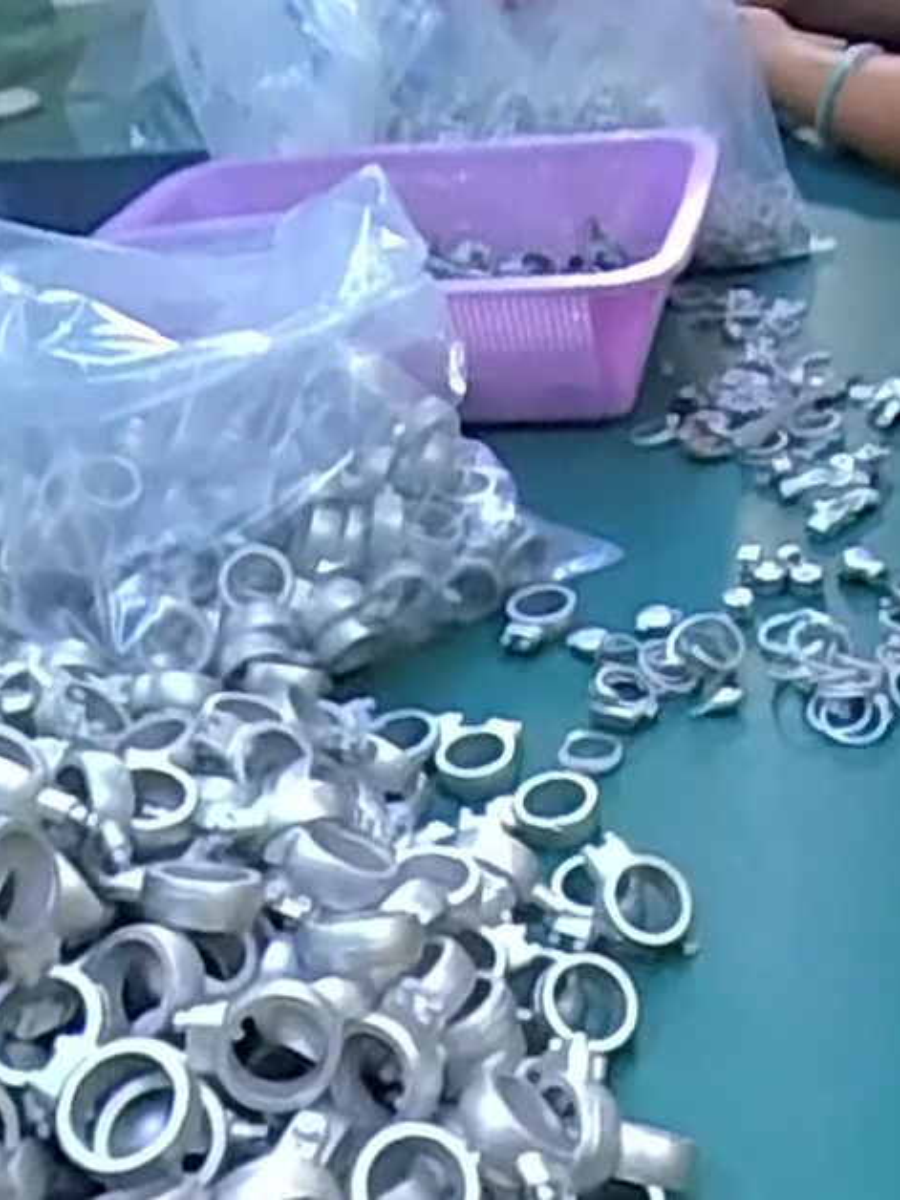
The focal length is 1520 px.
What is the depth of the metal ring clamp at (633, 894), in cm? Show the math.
Opposite edges: (623, 840), (624, 941)
Actual span ~ 2.8 cm
Apparent span = sqrt((624 - 623)**2 + (941 - 840)**2) = 101 px
Distance from the camera = focal length * actual span / apparent span = 1520 * 2.8 / 101 = 42.1 cm
